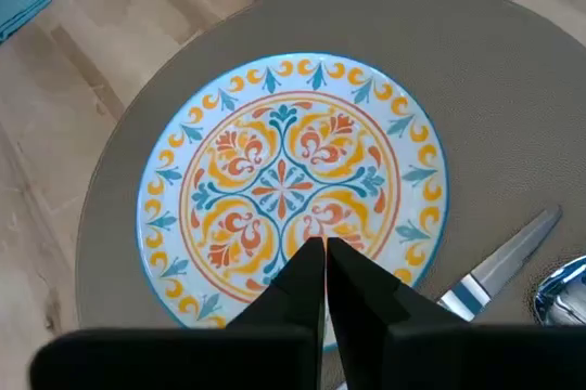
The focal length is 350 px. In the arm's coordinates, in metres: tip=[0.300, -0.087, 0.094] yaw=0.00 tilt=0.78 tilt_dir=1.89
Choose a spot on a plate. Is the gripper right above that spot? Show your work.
Plate: pixel (296, 157)
Where the gripper would land: (366, 290)
Gap right in the image ≈ -0.040 m
Gap up in the image ≈ 0.087 m
Image right, in the arm's axes = (cos(yaw), sin(yaw)) = (cos(0.00), sin(0.00)) = (1.000, 0.000)
Image up, in the arm's axes = (-sin(yaw), cos(yaw)) = (0.000, 1.000)
Move = gap right · image right + gap up · image up = -0.040 · (1.000, 0.000) + 0.087 · (0.000, 1.000) = (-0.040, 0.087) m
New position = tip + move = (0.300, -0.087) + (-0.040, 0.087) = (0.260, 0.000) m
Distance to move = √((-0.040)² + 0.087²) = 0.096 m
Lined up (within 0.02 m)? 0.096 ≥ 0.02, so no
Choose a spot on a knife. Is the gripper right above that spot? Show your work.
Knife: pixel (465, 299)
Where the gripper would land: (366, 290)
Gap right in the image ≈ 0.052 m
Gap up in the image ≈ -0.006 m
Image right, in the arm's axes = (cos(yaw), sin(yaw)) = (cos(0.00), sin(0.00)) = (1.000, 0.000)
Image up, in the arm's axes = (-sin(yaw), cos(yaw)) = (0.000, 1.000)
Move = gap right · image right + gap up · image up = 0.052 · (1.000, 0.000) + (-0.006) · (0.000, 1.000) = (0.052, -0.006) m
New position = tip + move = (0.300, -0.087) + (0.052, -0.006) = (0.352, -0.093) m
Distance to move = √(0.052² + (-0.006)²) = 0.052 m
Lined up (within 0.02 m)? 0.052 ≥ 0.02, so no
